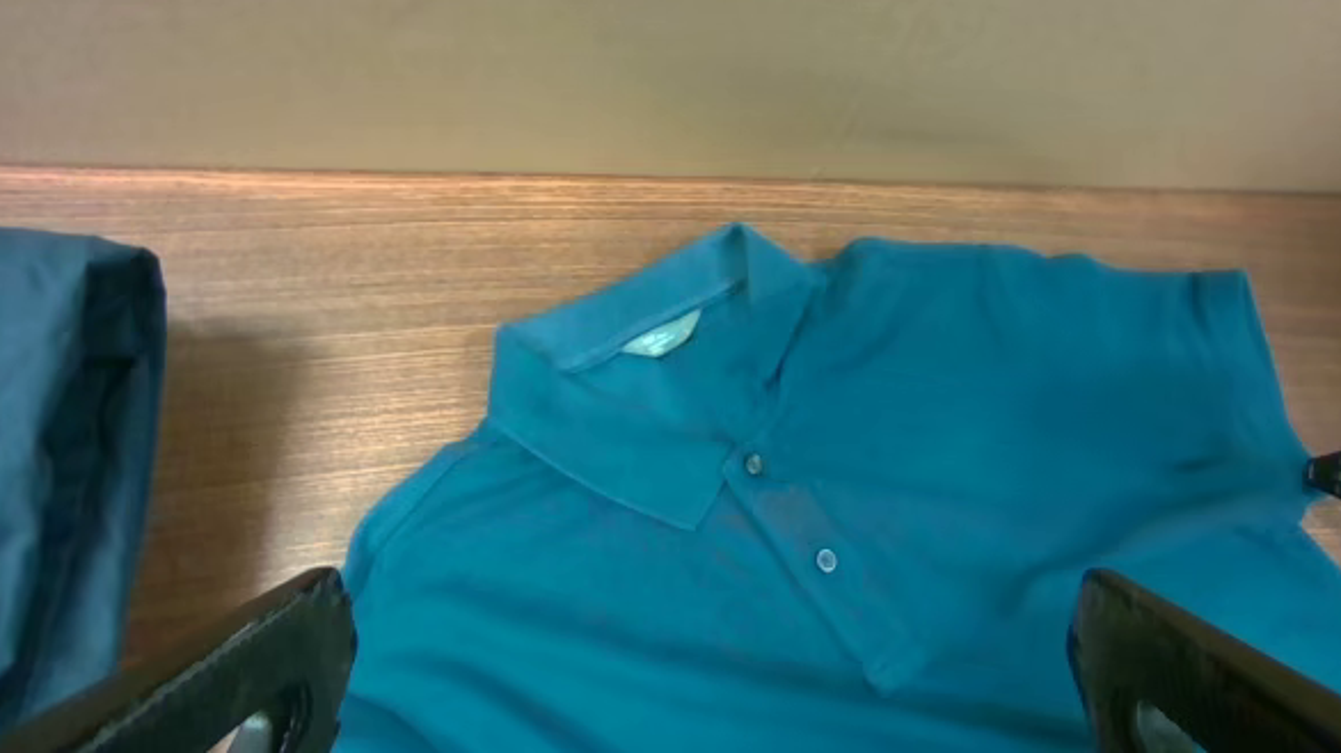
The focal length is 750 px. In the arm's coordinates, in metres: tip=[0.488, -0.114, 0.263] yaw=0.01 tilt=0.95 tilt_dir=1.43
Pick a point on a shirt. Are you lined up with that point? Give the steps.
Shirt: pixel (744, 548)
Where the gripper would land if lowered straight down: (591, 692)
Gap right in the image ≈ 0.071 m
Gap up in the image ≈ 0.067 m
Image right, in the arm's axes = (cos(yaw), sin(yaw)) = (cos(0.01), sin(0.01)) = (1.000, 0.010)
Image up, in the arm's axes = (-sin(yaw), cos(yaw)) = (-0.010, 1.000)
Move = gap right × image right + gap up × image up = 0.071 × (1.000, 0.010) + 0.067 × (-0.010, 1.000) = (0.070, 0.068) m
Goal = tip + move = (0.488, -0.114) + (0.070, 0.068) = (0.558, -0.046) m
Length of the move = √(0.070² + 0.068²) = 0.098 m
Lined up (within 0.02 m)? 0.098 ≥ 0.02, so no
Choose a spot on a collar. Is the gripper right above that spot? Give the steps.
Collar: pixel (637, 458)
Where the gripper would land if lowered straight down: (591, 692)
Gap right in the image ≈ 0.014 m
Gap up in the image ≈ 0.110 m
Image right, in the arm's axes = (cos(yaw), sin(yaw)) = (cos(0.01), sin(0.01)) = (1.000, 0.010)
Image up, in the arm's axes = (-sin(yaw), cos(yaw)) = (-0.010, 1.000)
Move = gap right × image right + gap up × image up = 0.014 × (1.000, 0.010) + 0.110 × (-0.010, 1.000) = (0.013, 0.110) m
Goal = tip + move = (0.488, -0.114) + (0.013, 0.110) = (0.501, -0.004) m
Length of the move = √(0.013² + 0.110²) = 0.111 m
Lined up (within 0.02 m)? 0.111 ≥ 0.02, so no
